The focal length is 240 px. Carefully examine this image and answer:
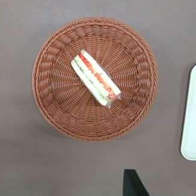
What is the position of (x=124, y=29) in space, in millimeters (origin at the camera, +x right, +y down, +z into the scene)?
(59, -153, 529)

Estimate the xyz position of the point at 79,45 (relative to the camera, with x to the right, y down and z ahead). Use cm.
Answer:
(-4.8, -12.8, 57.4)

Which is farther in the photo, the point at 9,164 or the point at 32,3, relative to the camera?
the point at 9,164

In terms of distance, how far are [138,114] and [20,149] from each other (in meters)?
0.33

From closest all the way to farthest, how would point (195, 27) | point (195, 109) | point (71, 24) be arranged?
point (71, 24) → point (195, 27) → point (195, 109)

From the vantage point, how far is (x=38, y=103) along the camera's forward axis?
55.5 cm

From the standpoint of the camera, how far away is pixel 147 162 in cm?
66.4

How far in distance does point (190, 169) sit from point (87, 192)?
295mm

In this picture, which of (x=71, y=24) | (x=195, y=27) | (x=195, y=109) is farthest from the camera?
(x=195, y=109)

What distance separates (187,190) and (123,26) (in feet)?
1.61

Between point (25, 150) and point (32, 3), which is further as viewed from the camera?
point (25, 150)

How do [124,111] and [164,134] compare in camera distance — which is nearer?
[124,111]

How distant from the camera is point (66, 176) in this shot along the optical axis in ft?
2.15

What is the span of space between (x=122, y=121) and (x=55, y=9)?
32.2 centimetres

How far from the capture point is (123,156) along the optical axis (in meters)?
0.66

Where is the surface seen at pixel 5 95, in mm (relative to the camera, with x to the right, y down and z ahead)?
(-245, -6, 597)

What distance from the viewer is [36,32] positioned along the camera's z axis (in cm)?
57.2

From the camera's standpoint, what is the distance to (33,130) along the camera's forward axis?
62.2 cm

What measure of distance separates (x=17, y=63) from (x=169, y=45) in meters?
0.39

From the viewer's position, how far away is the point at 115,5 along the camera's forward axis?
22.62 inches

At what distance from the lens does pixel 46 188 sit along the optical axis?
25.95 inches

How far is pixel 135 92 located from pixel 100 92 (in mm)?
140

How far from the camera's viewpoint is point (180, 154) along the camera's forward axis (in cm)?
66.7
